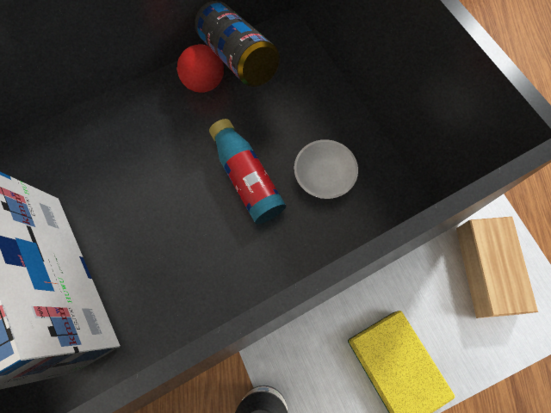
### What's the z-distance of the bowl at column 325, row 169 from the camera?
(A) 53.5 cm
(B) 84.7 cm
(A)

### Ranking the block at column 496, row 268 and the spot at column 215, row 172 by distance from the camera, which comes out farther?
(A) the spot at column 215, row 172
(B) the block at column 496, row 268
(A)

### For this image, is the sponge at column 400, row 366 less than 20 cm away from the camera?
(A) Yes
(B) No
(B)

### What depth does the camera see the can at column 237, row 43 at?
(A) 46.0 cm
(B) 114.0 cm
(C) 72.4 cm
(A)

### How far does the camera sit from the spot at column 152, row 224?
(A) 30.1 cm
(B) 51.7 cm
(B)

### Please report the distance between the lens and the spot at column 102, row 185.
(A) 101.7 cm
(B) 53.4 cm
(B)

